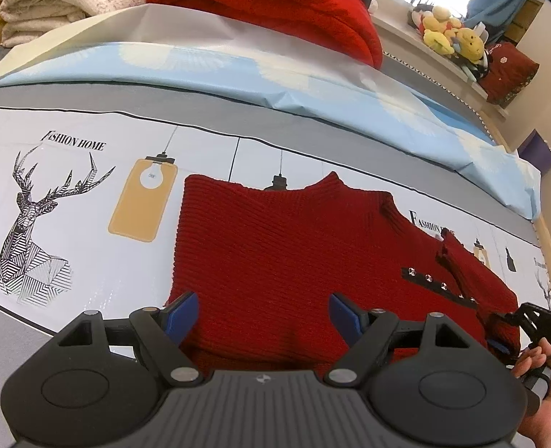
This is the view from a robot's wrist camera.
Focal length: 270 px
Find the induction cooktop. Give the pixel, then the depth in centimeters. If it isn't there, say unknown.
unknown

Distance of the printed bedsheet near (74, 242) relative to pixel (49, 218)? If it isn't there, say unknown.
approx. 5.6 centimetres

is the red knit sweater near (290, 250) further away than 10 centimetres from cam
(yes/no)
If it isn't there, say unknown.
yes

